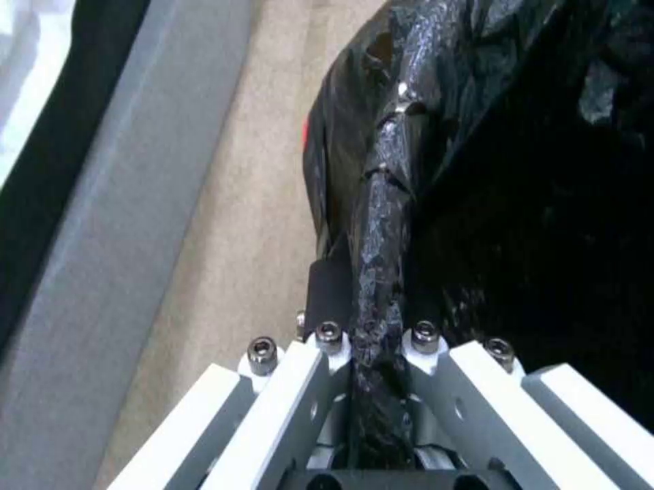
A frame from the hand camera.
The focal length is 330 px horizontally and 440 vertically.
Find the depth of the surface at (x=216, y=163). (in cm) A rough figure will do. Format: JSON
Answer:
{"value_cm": 58}
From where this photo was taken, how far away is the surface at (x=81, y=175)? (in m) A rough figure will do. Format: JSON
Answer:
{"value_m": 0.36}
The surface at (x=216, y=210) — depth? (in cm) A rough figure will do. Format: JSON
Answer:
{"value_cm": 55}
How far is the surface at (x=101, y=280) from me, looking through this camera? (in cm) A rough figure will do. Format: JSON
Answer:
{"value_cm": 39}
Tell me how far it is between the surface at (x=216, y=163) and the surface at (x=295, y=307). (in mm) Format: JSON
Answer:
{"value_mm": 259}
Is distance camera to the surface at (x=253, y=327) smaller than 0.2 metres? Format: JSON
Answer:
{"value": false}
